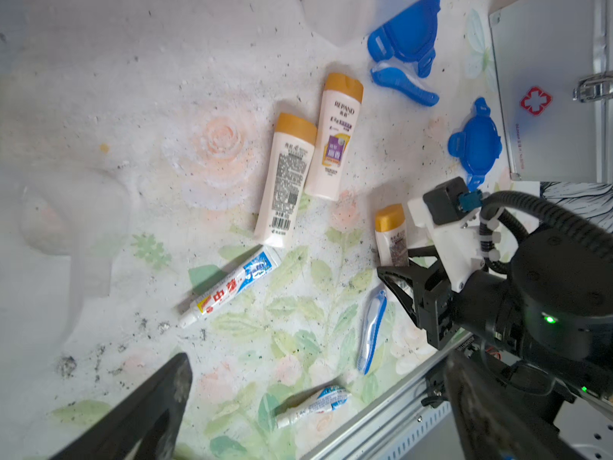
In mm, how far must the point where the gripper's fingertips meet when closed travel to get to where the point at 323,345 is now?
248

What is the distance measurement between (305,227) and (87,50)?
0.22 metres

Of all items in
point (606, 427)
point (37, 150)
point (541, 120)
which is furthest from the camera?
point (541, 120)

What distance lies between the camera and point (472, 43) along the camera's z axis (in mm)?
346

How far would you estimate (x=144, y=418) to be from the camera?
0.07 metres

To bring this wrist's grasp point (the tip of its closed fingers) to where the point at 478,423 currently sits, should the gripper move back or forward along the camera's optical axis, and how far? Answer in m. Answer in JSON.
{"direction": "back", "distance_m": 0.018}

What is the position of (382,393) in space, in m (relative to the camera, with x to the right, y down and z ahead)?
(0.117, 0.232, 0.391)

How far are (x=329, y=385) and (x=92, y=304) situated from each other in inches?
10.76

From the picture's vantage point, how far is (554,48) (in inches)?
12.14

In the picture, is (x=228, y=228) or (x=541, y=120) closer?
(x=228, y=228)

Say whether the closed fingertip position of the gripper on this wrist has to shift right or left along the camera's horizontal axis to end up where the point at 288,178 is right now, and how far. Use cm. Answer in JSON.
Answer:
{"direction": "left", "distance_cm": 2.2}

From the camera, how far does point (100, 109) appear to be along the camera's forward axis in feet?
0.67

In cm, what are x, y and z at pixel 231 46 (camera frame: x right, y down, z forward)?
(-6.6, -15.3, 23.1)

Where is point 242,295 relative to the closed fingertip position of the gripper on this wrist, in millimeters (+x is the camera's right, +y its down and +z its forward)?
(-71, 16, 178)

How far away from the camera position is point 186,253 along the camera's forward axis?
0.24m

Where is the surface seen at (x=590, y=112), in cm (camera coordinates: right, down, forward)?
(37.0, -14.2, 30.8)

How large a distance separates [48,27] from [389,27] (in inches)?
11.91

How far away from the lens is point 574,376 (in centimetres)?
17.1

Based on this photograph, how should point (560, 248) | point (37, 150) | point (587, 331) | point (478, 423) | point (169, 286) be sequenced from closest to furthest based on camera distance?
point (478, 423), point (587, 331), point (560, 248), point (37, 150), point (169, 286)

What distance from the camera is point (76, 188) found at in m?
0.21

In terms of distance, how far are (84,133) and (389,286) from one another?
32.4cm

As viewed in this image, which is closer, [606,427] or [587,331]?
[587,331]

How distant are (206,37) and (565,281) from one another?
307 millimetres

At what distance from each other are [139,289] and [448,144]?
1.337 feet

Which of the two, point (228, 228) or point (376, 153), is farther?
point (376, 153)

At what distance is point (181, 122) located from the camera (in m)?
0.23

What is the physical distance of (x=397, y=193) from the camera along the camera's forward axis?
1.105 ft
